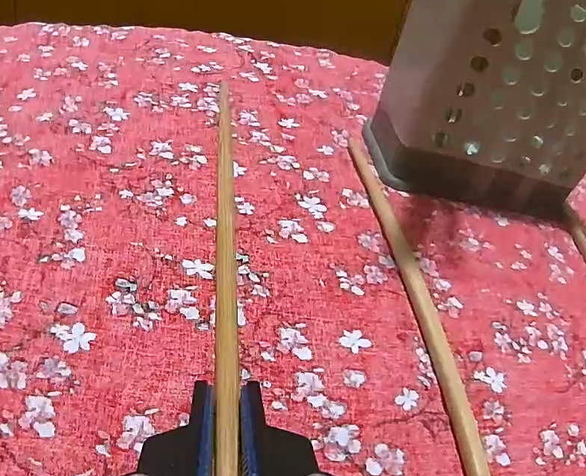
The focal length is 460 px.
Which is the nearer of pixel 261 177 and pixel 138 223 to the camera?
pixel 138 223

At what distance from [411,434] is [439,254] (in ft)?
0.292

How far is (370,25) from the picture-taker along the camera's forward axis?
130.9cm

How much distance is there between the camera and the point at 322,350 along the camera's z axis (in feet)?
0.490

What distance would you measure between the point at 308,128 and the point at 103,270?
0.462 ft

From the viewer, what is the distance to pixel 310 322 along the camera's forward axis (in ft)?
0.512

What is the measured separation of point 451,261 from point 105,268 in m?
0.144

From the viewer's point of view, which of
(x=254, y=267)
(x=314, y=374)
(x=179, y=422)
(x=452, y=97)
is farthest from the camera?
(x=452, y=97)

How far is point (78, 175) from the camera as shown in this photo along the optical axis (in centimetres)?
18.0

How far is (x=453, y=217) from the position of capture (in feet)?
0.739

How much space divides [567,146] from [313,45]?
124.1 cm

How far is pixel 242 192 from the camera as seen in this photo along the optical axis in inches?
7.72

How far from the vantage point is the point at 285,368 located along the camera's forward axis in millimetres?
141

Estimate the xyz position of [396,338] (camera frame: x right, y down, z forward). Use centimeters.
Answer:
(3.8, 3.5, 16.1)

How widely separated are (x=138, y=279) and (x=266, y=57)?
0.209 m

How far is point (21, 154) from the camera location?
182 mm

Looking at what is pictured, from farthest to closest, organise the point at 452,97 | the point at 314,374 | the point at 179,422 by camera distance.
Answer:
1. the point at 452,97
2. the point at 314,374
3. the point at 179,422

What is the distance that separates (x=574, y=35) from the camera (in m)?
0.166

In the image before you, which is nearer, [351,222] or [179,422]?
[179,422]

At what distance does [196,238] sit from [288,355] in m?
0.057

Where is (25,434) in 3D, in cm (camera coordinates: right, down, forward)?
(-7.2, 5.3, 10.3)

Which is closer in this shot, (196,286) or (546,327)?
(196,286)

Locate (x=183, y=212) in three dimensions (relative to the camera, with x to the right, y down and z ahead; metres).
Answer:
(-0.043, -0.010, 0.179)
